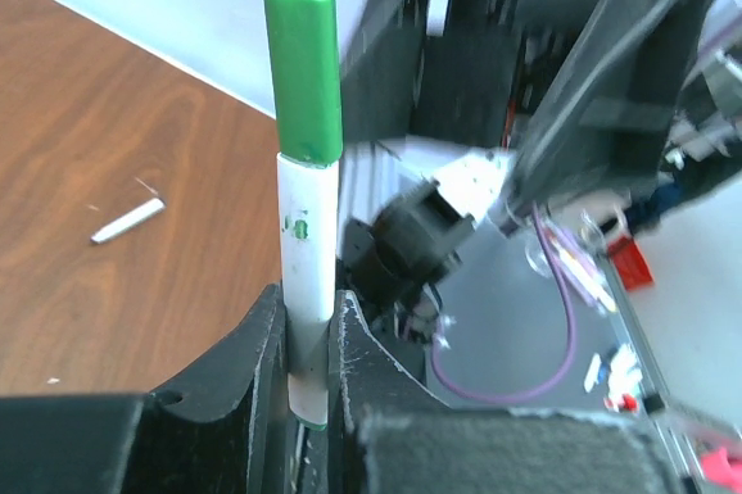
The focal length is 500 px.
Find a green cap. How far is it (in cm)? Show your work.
Position in the image: (301, 8)
Edges: (272, 75), (337, 71)
Apparent size = sqrt((337 - 272)^2 + (75 - 71)^2) = 65 px
True size: about 1.1 cm
Depth = focal length * true size / apparent size = 500 * 1.1 / 65 = 8.5 cm
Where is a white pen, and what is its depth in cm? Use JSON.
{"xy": [155, 205], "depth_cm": 48.6}
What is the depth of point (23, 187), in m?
0.43
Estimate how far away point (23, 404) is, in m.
0.03
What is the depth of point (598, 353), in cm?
73.1
